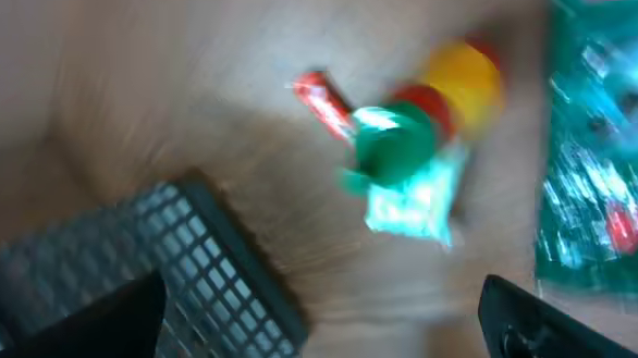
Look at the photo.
Does `assert z(the bottle at <396, 142>) >= z(the packet at <413, 199>)` pass, with z the distance along the camera's optical axis?
(A) yes (B) no
B
If the screen darkens row by row starting at the bottom, which of the packet at <413, 199> or the bottle at <396, 142> goes dark first?
(A) the packet (B) the bottle
A
If they were exactly equal in size, which would fill more of the frame: the bottle at <396, 142> or the packet at <413, 199>?
(A) the bottle (B) the packet
A
